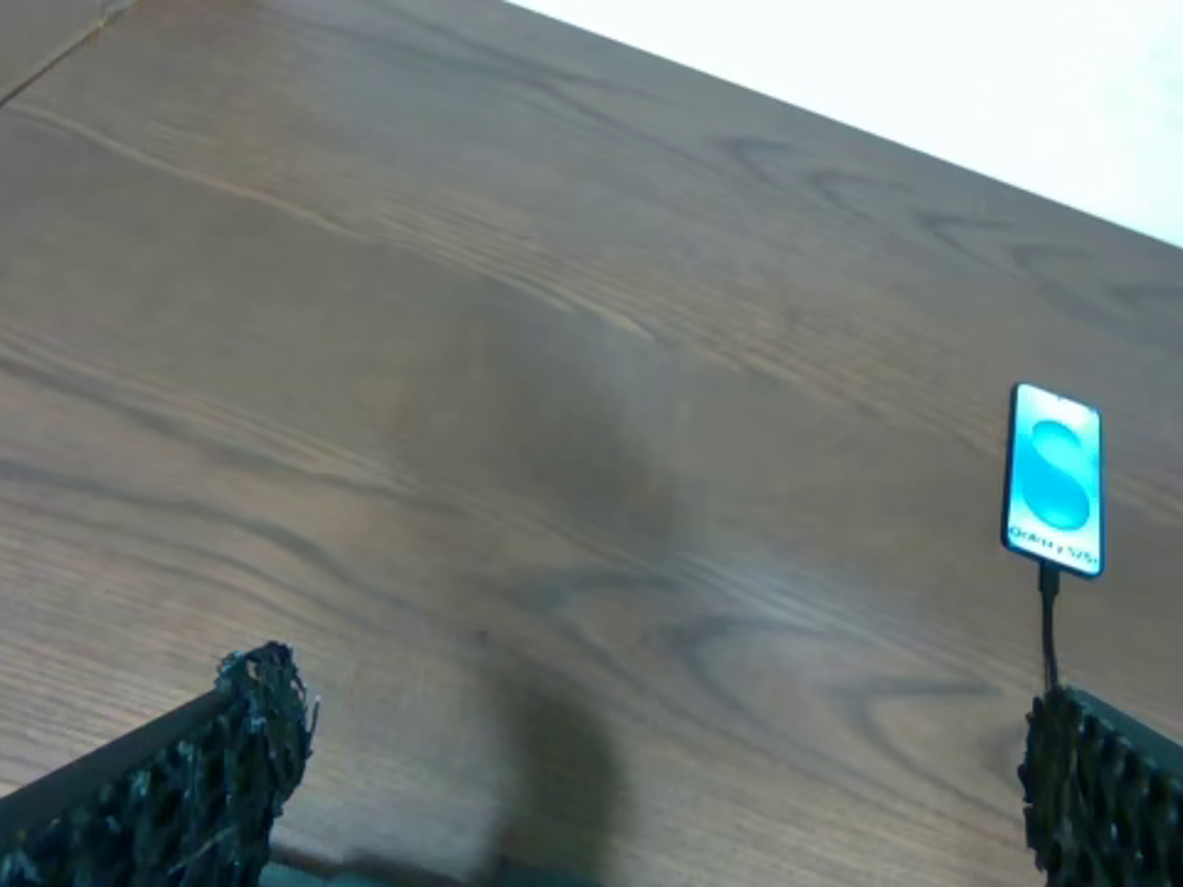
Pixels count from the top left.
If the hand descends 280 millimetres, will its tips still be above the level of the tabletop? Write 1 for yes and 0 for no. 1
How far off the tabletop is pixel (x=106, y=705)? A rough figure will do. It's 0 millimetres up.
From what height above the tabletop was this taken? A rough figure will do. The camera is at 461 millimetres.
